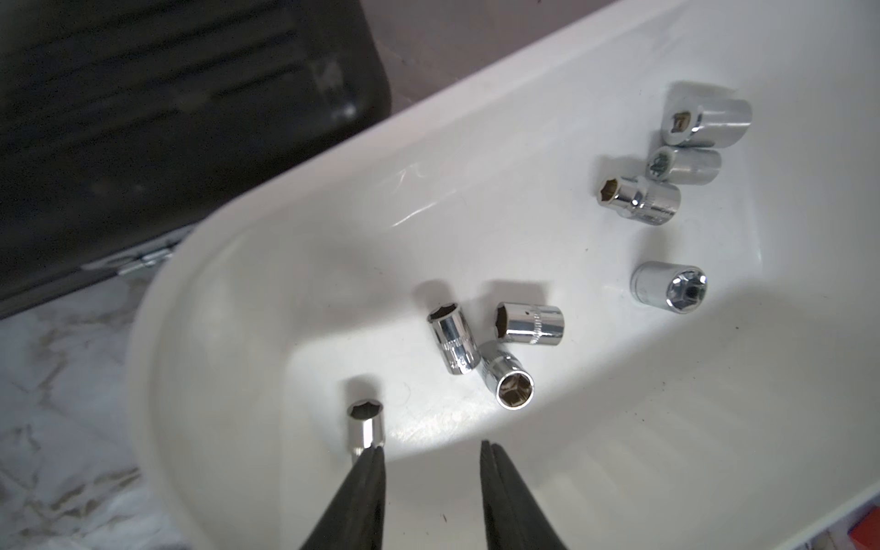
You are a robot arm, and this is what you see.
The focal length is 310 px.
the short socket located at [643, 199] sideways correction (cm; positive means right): 8.5
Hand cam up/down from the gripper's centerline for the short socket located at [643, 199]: up
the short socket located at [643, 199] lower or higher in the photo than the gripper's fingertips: higher
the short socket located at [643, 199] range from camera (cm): 12.7
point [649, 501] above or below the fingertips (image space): below
